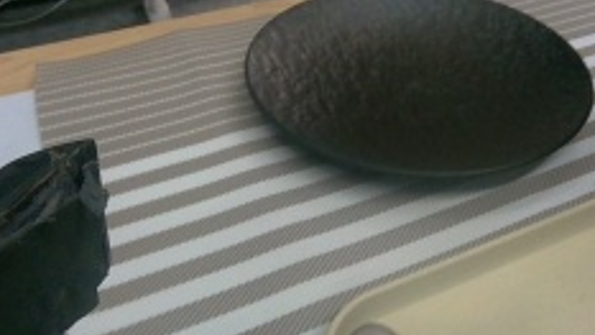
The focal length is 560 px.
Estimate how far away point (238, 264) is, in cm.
25.2
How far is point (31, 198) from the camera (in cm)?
7.4
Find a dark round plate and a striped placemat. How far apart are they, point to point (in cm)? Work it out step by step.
Dark round plate: at (414, 80), depth: about 35.2 cm
Striped placemat: at (256, 236), depth: about 26.4 cm
Gap in the image plane: about 12.2 cm
Depth gap = 35.2 - 26.4 = 8.8 cm
Straight-line distance = sqrt(gap in the image plane^2 + depth gap^2) = sqrt(12.2^2 + 8.8^2) = 15.0 cm
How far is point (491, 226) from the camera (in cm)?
27.0
